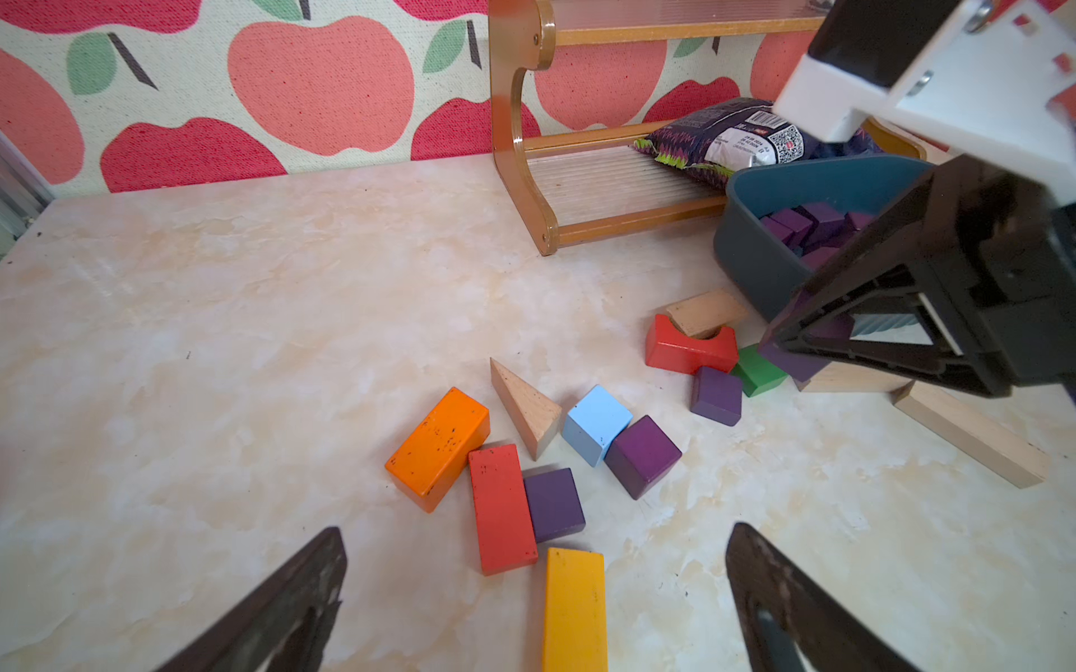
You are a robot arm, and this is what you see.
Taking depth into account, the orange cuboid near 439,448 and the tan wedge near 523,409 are 2.1 inches apart.
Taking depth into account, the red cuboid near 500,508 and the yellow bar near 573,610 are 2.3 inches apart.
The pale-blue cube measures 1.6 inches across.
